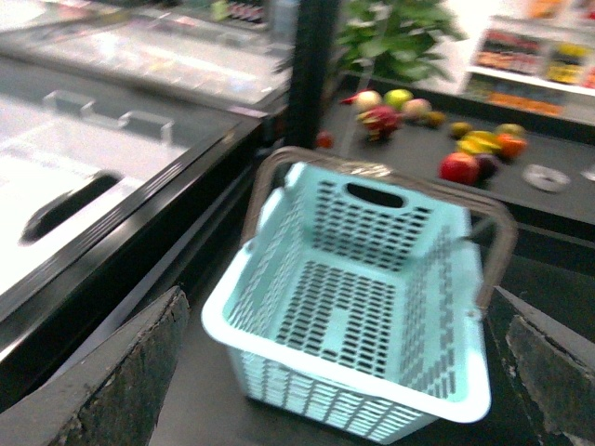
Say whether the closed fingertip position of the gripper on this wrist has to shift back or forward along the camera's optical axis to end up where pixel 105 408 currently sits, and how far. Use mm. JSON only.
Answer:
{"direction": "back", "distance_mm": 36}

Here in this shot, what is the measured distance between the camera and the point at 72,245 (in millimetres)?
473

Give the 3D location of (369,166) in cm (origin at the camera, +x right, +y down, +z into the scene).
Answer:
(8.1, -6.9, 41.4)

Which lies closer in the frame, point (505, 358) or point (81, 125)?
point (505, 358)

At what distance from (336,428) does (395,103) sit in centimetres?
123.2

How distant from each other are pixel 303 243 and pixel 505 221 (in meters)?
0.40

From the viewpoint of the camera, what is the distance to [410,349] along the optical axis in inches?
21.77

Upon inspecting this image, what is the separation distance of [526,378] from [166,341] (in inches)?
3.33

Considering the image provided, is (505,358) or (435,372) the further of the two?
(435,372)

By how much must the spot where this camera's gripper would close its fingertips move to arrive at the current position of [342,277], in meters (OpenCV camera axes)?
(0.078, 0.076, 0.612)

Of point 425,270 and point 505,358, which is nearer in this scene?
point 505,358

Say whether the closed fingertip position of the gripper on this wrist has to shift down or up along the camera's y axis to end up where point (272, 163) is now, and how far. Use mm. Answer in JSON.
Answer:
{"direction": "up", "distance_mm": 96}

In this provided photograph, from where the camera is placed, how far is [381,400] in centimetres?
37.6

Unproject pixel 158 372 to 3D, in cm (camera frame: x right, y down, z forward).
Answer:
(-3.2, 3.3, 8.5)

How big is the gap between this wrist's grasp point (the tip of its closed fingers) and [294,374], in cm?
32.3

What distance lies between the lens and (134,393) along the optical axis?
0.246ft

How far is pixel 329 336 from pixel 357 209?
229 millimetres

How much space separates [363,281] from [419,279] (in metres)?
0.11

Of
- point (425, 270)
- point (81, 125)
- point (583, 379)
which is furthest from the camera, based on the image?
point (81, 125)

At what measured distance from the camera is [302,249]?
73.2cm

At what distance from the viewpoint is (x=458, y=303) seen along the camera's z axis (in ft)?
1.49

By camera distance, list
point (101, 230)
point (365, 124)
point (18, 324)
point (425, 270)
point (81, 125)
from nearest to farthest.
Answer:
point (18, 324)
point (101, 230)
point (425, 270)
point (81, 125)
point (365, 124)

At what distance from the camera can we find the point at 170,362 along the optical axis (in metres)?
0.09

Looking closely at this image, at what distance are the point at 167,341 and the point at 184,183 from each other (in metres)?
0.57

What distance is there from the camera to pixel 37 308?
39.6cm

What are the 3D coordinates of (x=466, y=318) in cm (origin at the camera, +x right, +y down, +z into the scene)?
(19.2, 10.2, 41.8)

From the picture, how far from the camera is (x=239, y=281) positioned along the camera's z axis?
431mm
